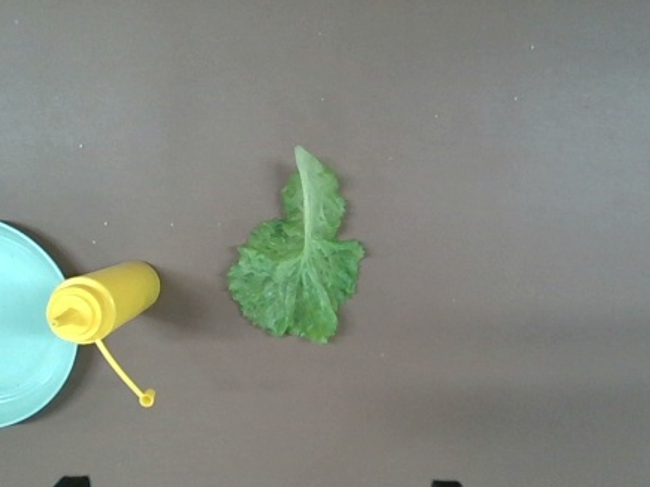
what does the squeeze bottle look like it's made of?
it looks like it's made of plastic.
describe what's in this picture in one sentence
a green lettuce leaf lies on a plain brownish surface, with a yellow squeeze bottle and part of a light turquoise plate to its left.
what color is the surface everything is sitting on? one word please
brown
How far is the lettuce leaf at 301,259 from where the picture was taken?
51.6 cm
